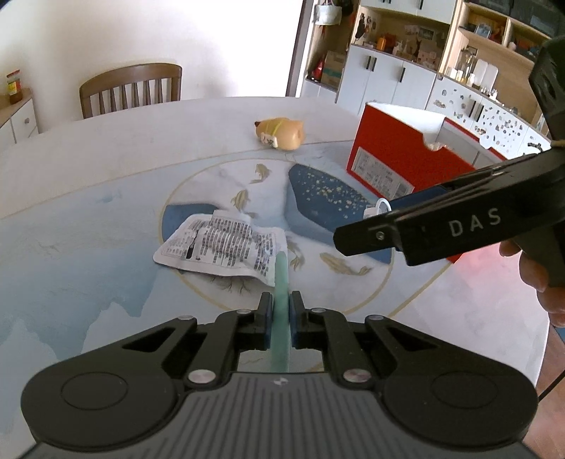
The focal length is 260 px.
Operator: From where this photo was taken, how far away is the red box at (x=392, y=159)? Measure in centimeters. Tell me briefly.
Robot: In this image, the depth of the red box at (x=392, y=159) is roughly 29.6 cm.
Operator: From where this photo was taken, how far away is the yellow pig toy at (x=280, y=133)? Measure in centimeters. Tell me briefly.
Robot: In this image, the depth of the yellow pig toy at (x=280, y=133) is roughly 35.7 cm.
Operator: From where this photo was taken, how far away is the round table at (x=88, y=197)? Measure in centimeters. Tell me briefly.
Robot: In this image, the depth of the round table at (x=88, y=197) is roughly 24.4 cm.
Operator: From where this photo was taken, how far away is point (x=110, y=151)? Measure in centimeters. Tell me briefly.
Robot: In this image, the depth of point (x=110, y=151) is roughly 32.3 cm.
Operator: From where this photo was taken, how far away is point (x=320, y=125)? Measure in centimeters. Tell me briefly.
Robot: In this image, the depth of point (x=320, y=125) is roughly 50.3 cm.
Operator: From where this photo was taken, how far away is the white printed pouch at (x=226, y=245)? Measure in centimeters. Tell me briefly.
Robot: In this image, the depth of the white printed pouch at (x=226, y=245) is roughly 21.1 cm.
